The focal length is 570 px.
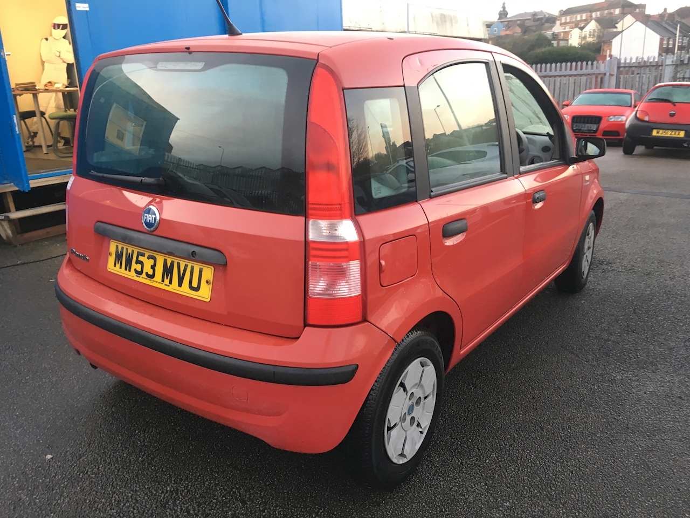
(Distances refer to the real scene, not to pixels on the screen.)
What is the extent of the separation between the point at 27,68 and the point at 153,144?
27.3 feet

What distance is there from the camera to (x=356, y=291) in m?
1.88

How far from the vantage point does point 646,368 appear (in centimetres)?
325

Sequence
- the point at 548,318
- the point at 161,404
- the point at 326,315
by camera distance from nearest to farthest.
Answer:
the point at 326,315 → the point at 161,404 → the point at 548,318

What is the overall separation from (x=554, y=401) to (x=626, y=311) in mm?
1482

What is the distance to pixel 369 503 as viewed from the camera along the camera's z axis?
2217 millimetres

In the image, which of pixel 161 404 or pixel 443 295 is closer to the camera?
pixel 443 295

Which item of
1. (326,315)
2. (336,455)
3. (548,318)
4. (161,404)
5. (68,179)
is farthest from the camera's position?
(68,179)

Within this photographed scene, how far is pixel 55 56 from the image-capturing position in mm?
8711

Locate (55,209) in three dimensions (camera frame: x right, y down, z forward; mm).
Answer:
(-2964, -510, 5848)

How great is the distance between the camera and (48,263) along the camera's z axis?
200 inches

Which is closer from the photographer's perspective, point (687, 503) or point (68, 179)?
point (687, 503)

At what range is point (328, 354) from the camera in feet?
6.07

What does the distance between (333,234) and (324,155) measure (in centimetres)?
25

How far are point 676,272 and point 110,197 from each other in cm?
457

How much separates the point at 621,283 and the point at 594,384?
183cm

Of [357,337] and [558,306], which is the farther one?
[558,306]

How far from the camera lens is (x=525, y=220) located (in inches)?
115

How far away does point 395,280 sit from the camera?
2.01 m

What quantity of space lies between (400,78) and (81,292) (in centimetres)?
154

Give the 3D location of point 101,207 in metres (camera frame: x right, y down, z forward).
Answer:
(-0.98, -0.21, 2.30)

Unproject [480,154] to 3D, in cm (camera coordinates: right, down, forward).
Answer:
(62, -48, 264)

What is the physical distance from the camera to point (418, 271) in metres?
2.12
